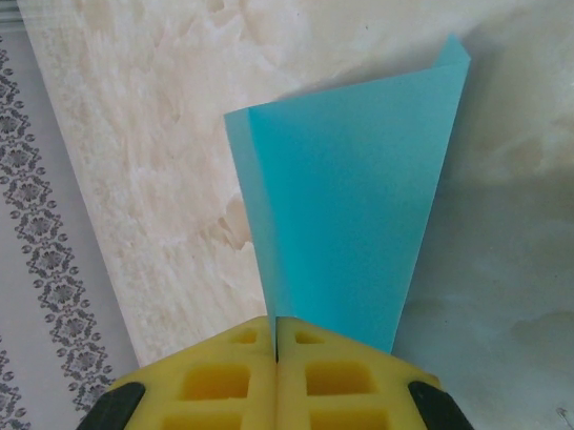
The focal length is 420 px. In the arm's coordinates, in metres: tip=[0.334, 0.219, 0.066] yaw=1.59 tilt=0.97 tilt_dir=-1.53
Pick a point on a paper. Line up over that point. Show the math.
Paper: pixel (350, 210)
Where the gripper would land: (428, 253)
Gap right in the image ≈ -0.026 m
Gap up in the image ≈ 0.004 m
Image right, in the arm's axes = (cos(yaw), sin(yaw)) = (cos(1.59), sin(1.59)) = (-0.019, 1.000)
Image up, in the arm's axes = (-sin(yaw), cos(yaw)) = (-1.000, -0.019)
Move = gap right * image right + gap up * image up = -0.026 * (-0.019, 1.000) + 0.004 * (-1.000, -0.019) = (-0.004, -0.026) m
Target = tip + move = (0.334, 0.219) + (-0.004, -0.026) = (0.330, 0.193) m
Distance to move = sqrt((-0.004)^2 + (-0.026)^2) = 0.026 m
Lined up before the move (within 0.02 m)? 0.026 >= 0.02, so no
